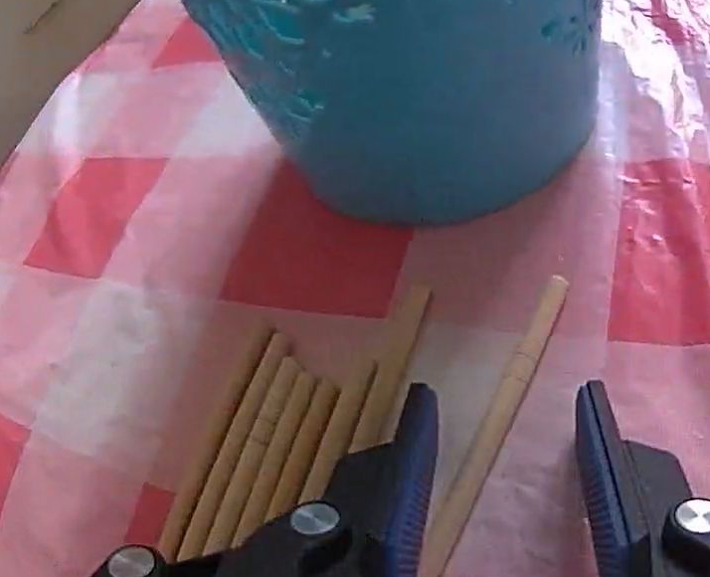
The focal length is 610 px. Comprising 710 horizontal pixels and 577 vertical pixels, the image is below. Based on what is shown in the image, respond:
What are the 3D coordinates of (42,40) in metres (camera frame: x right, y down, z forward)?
(-0.691, -0.490, 1.093)

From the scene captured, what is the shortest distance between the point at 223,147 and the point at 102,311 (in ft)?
0.239

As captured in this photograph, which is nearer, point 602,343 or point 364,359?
point 602,343

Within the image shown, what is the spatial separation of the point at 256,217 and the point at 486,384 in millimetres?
94

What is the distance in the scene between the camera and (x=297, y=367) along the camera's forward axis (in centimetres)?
15.5

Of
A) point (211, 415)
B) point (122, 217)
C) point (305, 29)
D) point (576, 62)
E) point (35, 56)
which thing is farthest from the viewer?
point (35, 56)

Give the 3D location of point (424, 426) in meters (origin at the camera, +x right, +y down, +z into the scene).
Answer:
(0.012, 0.026, 0.112)

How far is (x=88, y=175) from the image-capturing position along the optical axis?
241 mm

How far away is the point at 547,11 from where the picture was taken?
0.114 meters

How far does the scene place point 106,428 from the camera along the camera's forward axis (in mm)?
167

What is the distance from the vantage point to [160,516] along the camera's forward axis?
14.5 centimetres

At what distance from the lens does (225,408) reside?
0.156 meters

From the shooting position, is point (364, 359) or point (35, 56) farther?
point (35, 56)

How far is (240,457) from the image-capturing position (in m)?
0.146

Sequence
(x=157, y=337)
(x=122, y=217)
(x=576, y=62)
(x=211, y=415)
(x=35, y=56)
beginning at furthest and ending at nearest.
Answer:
(x=35, y=56) > (x=122, y=217) > (x=157, y=337) > (x=211, y=415) > (x=576, y=62)

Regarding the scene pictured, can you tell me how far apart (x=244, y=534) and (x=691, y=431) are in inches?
4.02

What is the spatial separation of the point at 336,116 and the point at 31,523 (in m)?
0.147

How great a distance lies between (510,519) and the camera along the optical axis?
0.380 ft

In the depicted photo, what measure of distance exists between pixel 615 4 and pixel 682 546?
19.3 cm

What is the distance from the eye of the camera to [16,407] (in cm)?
18.5

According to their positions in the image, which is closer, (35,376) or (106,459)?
(106,459)

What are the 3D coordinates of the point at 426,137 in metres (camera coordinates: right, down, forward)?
(0.016, -0.034, 0.136)

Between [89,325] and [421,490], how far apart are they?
0.136 metres
